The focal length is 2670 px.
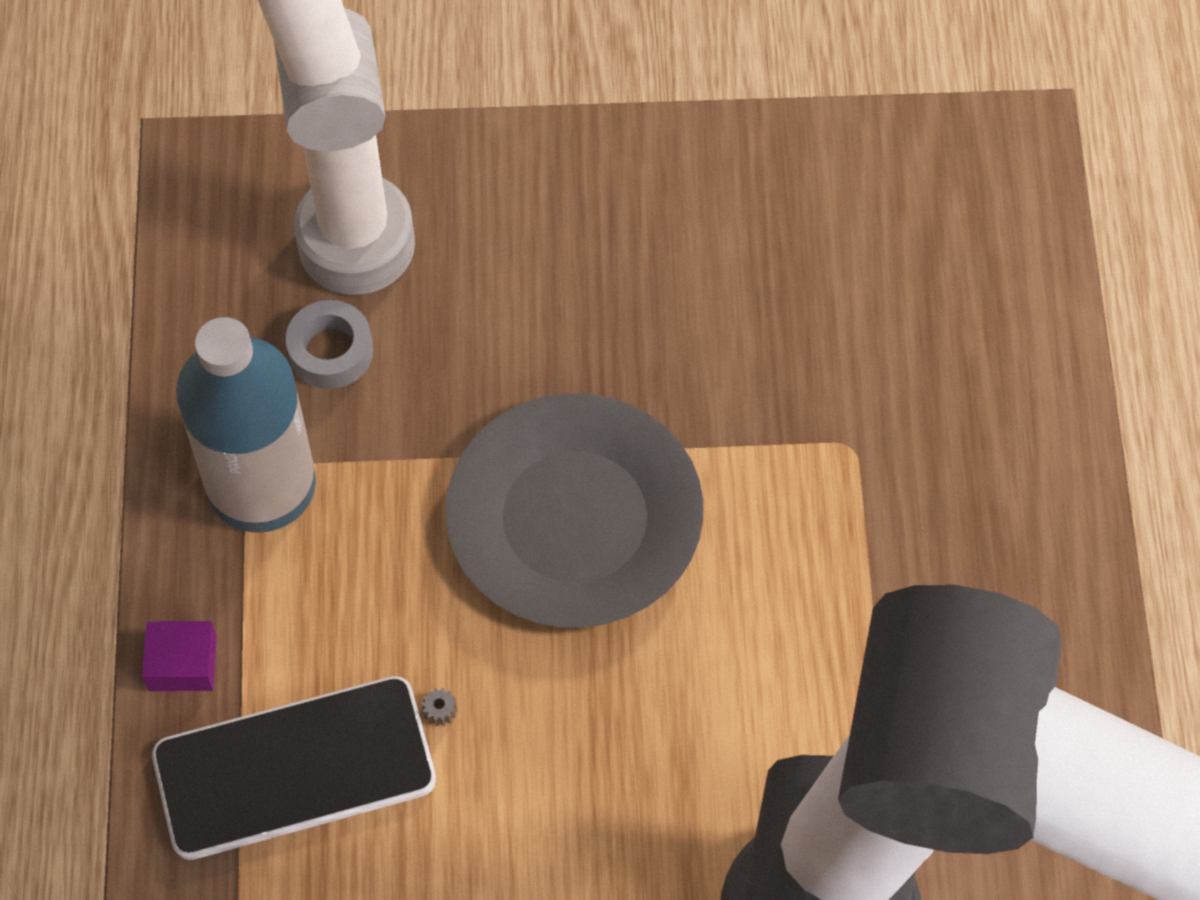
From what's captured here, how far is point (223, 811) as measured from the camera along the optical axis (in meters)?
1.530

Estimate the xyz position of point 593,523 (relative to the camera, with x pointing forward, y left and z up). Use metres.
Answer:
(1.614, 0.004, -0.044)

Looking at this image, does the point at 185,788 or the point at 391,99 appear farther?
the point at 391,99

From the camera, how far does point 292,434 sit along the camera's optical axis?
5.048 ft

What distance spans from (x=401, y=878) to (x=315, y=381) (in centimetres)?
32.3

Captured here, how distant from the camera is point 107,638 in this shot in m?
2.352

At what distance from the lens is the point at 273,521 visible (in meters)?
1.606

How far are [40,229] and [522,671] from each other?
1.130m

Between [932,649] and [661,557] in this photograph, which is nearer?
[932,649]

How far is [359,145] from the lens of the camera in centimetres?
157.0

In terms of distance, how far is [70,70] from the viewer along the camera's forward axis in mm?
2618

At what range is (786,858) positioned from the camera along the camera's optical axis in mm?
1369

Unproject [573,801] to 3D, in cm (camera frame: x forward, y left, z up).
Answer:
(154.0, 1.5, -20.3)

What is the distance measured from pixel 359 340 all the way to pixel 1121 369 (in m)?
1.029

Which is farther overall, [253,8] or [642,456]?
[253,8]

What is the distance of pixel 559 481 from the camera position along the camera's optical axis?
64.03 inches

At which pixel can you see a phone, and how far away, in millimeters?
(292, 767), 1541 millimeters

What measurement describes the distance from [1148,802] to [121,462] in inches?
56.70
